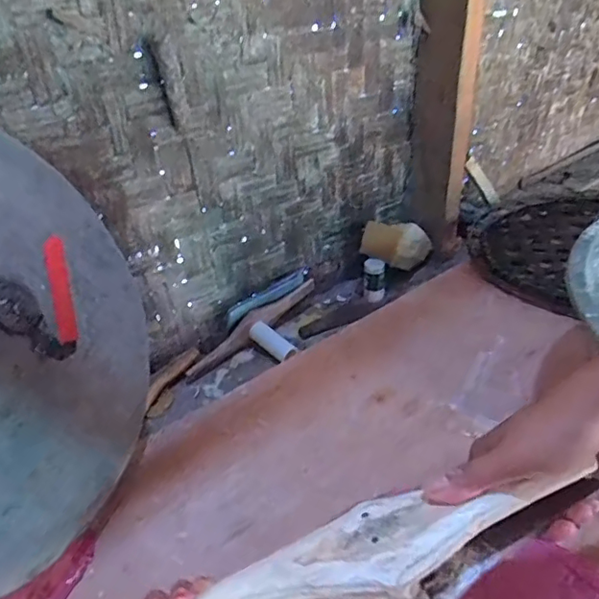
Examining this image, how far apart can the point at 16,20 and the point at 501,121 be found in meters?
0.914

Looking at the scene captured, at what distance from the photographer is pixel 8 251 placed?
1.530ft

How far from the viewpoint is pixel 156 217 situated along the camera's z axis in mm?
765

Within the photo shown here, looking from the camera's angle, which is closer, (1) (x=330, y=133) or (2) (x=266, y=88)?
(2) (x=266, y=88)

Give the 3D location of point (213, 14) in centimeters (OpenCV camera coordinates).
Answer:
(-11.0, -36.5, 69.9)

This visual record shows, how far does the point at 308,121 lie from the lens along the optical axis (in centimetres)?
85.8

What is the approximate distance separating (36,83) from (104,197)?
6.00 inches

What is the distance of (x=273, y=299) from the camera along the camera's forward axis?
2.994 ft

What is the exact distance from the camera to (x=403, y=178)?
1.027 metres

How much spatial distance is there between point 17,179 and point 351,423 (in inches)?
17.22

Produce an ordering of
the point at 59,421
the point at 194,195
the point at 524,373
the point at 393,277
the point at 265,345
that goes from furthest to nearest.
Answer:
1. the point at 393,277
2. the point at 265,345
3. the point at 194,195
4. the point at 524,373
5. the point at 59,421

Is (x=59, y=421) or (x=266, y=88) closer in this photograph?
(x=59, y=421)

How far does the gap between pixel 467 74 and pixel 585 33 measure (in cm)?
37.2

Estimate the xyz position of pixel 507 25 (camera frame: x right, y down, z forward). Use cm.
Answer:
(38.0, -50.1, 99.5)

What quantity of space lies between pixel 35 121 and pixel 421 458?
0.578m

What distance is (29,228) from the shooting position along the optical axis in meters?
0.501

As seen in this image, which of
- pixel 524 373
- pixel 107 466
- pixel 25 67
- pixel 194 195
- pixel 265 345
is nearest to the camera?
pixel 107 466

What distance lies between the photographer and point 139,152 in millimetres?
712

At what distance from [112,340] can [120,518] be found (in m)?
0.183

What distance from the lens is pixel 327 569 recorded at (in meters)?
0.319

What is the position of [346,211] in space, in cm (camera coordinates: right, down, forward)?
(8.4, -15.9, 98.6)

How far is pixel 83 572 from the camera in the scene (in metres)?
0.512

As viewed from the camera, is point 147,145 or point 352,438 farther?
point 147,145
